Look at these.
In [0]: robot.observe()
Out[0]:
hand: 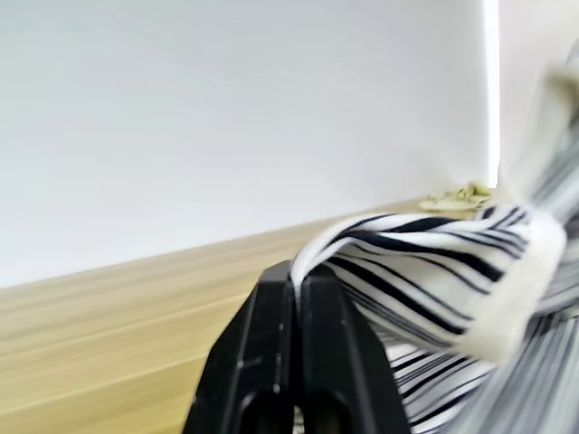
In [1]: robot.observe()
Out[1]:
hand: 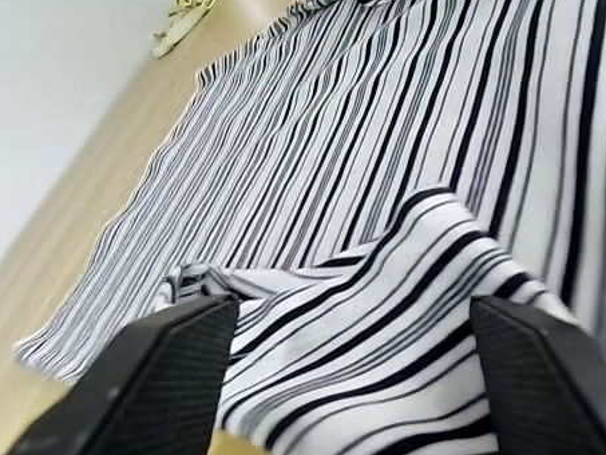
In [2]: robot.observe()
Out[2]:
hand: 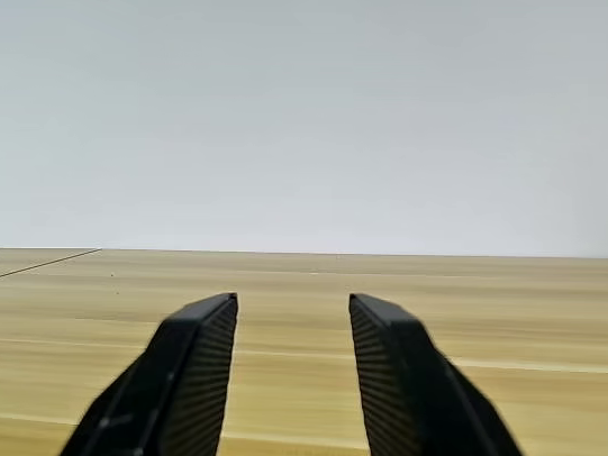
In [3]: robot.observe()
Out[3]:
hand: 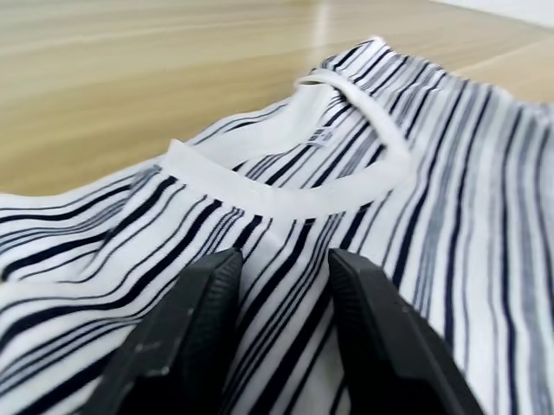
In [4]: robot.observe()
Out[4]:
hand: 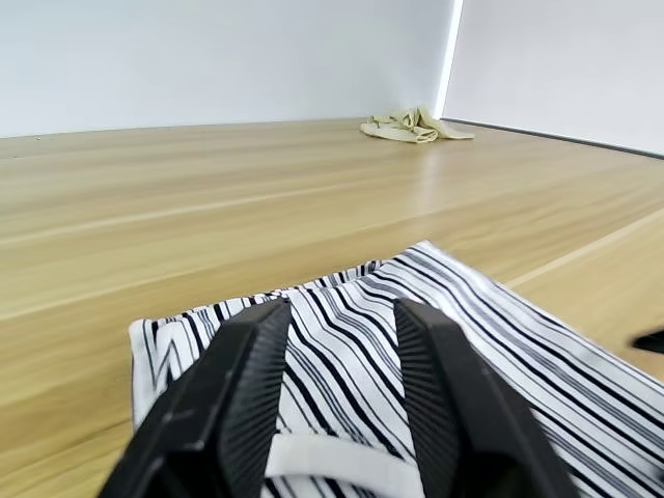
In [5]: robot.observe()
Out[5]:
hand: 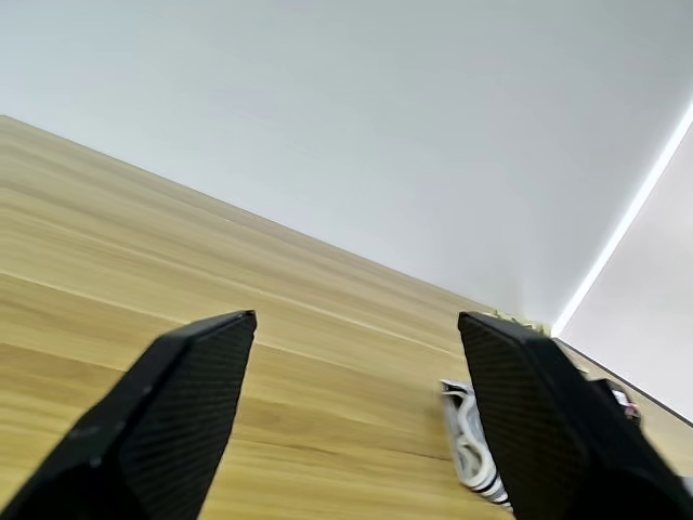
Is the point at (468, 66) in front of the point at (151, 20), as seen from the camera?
No.

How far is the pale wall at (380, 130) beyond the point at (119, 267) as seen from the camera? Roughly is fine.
Roughly 32 cm farther from the camera.

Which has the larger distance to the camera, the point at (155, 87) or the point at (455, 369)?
Looks like the point at (155, 87).

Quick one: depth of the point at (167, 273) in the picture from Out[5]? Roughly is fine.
Looks like 34 cm.

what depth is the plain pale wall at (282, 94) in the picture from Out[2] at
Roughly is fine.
56 cm or so.

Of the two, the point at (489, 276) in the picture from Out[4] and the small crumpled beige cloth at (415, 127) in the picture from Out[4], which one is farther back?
The small crumpled beige cloth at (415, 127) in the picture from Out[4] is further.

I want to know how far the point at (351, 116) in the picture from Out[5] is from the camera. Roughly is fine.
About 61 cm.

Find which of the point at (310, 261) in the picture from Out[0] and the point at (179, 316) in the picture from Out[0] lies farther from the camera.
The point at (179, 316) in the picture from Out[0] is deeper.

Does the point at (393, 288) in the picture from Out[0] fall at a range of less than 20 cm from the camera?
Yes.

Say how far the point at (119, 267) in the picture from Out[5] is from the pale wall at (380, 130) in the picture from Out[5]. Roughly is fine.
Close to 50 cm.

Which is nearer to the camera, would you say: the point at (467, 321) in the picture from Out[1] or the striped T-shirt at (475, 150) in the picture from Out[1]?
The point at (467, 321) in the picture from Out[1] is the nearer one.

